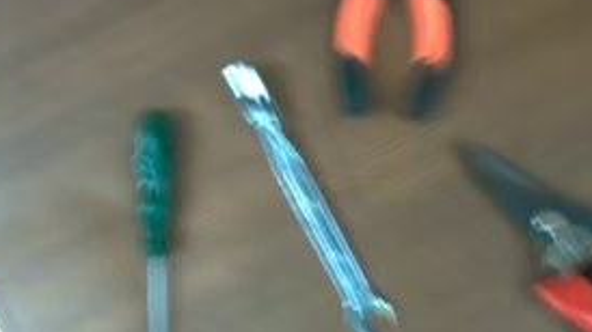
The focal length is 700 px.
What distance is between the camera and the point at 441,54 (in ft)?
1.114

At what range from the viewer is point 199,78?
37.0 cm

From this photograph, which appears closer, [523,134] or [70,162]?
[523,134]

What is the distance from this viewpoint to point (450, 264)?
0.337 meters

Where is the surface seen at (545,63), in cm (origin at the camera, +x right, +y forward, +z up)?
(12.5, 34.3, 5.1)

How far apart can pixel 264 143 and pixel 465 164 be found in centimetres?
10.2

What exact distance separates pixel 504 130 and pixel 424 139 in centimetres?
4.0

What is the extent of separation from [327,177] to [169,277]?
0.094 metres

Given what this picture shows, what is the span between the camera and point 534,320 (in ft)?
1.072

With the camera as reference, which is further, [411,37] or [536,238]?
[411,37]

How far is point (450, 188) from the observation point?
34.2cm

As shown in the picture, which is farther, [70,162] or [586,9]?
[70,162]

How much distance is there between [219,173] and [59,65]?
0.348ft

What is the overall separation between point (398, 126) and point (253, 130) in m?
0.074

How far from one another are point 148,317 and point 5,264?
0.267 ft

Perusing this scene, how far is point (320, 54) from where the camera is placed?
36.2cm

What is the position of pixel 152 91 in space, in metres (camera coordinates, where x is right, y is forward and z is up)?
(-0.074, 0.373, 0.039)

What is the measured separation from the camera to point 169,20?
37.8cm

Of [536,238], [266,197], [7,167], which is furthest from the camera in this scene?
[7,167]

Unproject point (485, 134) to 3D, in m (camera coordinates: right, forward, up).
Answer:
(0.094, 0.343, 0.015)

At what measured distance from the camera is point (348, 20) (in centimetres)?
35.2

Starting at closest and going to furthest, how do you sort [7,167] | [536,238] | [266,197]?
[536,238], [266,197], [7,167]

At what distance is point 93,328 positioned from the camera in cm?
36.0
